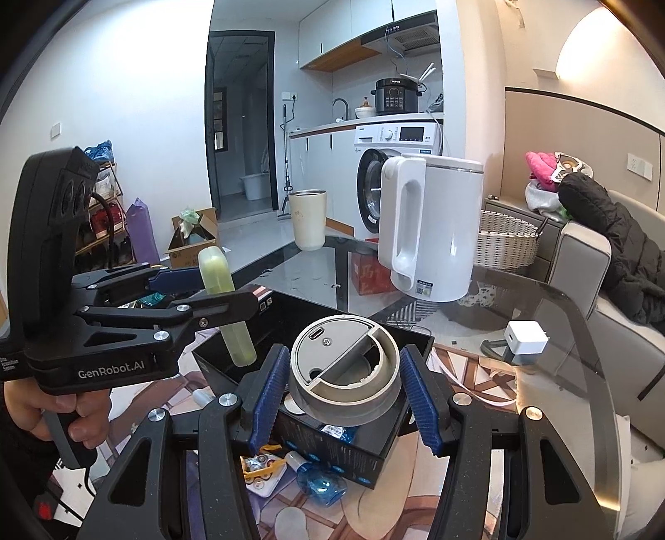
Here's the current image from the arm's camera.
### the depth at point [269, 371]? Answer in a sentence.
From where the picture was taken, point [269, 371] is about 94 mm away.

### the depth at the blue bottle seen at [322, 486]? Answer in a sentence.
The estimated depth of the blue bottle seen at [322, 486] from the camera is 145 mm.

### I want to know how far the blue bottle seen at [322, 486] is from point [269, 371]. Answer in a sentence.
As the crow flies, the blue bottle seen at [322, 486] to point [269, 371] is 124 mm.

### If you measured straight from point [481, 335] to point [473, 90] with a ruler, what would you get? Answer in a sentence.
Point [473, 90] lies at a distance from point [481, 335] of about 1168 mm.

